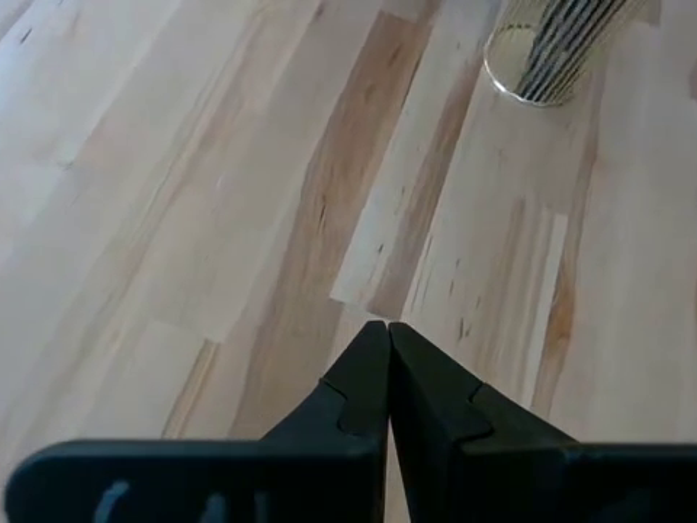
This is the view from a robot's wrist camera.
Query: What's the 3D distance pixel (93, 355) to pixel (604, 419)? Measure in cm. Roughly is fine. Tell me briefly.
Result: 29 cm
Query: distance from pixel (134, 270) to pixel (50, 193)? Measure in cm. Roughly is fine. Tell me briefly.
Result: 7 cm or so.
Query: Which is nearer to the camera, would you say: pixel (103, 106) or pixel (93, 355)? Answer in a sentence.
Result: The closer one is pixel (93, 355).
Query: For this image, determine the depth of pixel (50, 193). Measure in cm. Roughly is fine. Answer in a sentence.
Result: I'd estimate 28 cm.
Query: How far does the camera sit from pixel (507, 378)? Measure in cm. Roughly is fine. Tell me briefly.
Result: Looks like 27 cm.
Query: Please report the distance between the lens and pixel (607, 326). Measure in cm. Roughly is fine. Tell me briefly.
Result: Depth: 29 cm.
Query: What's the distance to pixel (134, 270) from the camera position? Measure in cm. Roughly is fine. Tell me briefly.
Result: Close to 27 cm.
